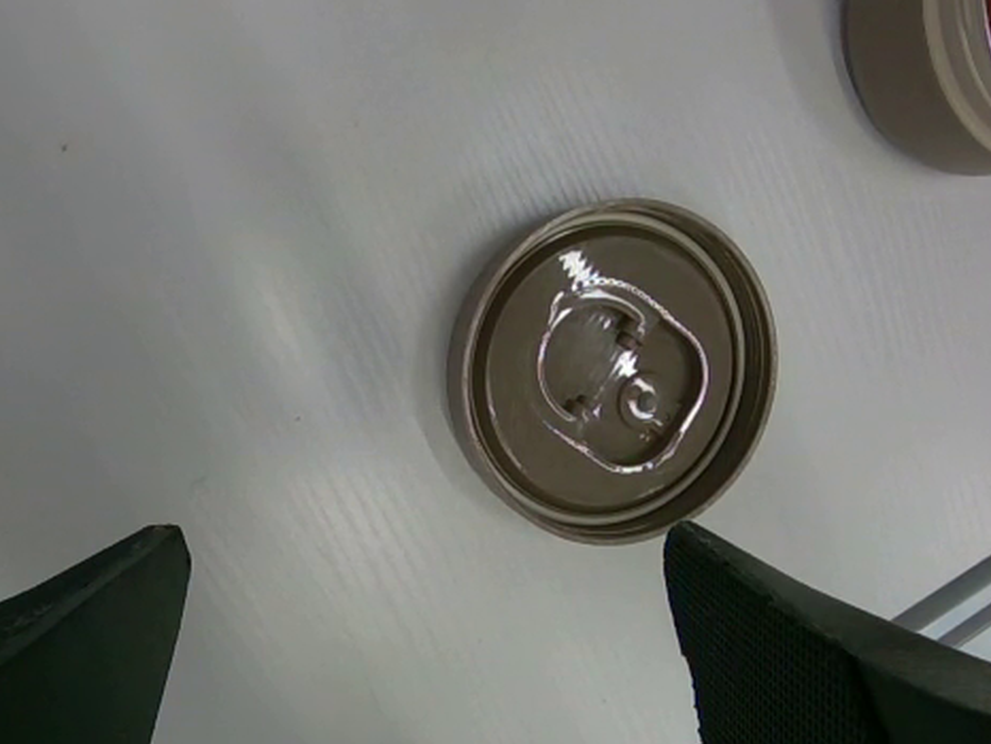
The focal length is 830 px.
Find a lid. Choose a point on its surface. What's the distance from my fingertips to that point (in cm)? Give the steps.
Where the fingertips would meet: pixel (417, 546), depth ≈ 14.9 cm
Lid: pixel (611, 364), depth ≈ 29.0 cm
Forward = object depth - fingertip depth = 29.0 - 14.9 = 14.1 cm
Right of the fingertips ≈ 6.8 cm
Down from the fingertips ≈ -4.5 cm
Total distance = √(forward² + right² + down²) = √(14.1² + 6.8² + (-4.5)²) = 16.3 cm
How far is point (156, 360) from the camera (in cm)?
25.5
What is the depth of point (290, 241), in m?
0.258
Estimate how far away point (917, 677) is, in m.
0.079
